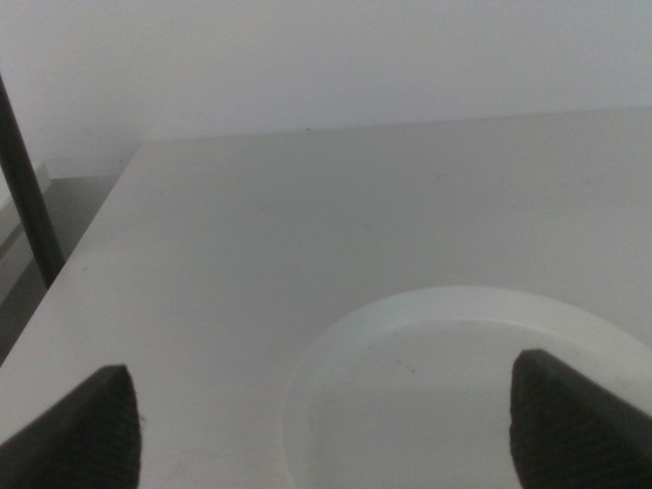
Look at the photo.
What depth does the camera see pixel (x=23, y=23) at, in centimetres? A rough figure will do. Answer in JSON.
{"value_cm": 56}
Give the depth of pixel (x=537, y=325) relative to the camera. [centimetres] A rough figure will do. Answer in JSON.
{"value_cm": 34}
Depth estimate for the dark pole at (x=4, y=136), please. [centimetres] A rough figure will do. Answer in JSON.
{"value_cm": 38}
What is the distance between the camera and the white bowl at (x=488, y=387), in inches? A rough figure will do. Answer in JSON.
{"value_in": 12}
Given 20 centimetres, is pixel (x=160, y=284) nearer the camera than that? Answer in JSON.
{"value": false}
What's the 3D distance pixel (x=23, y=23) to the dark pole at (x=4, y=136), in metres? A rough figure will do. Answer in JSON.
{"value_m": 0.24}
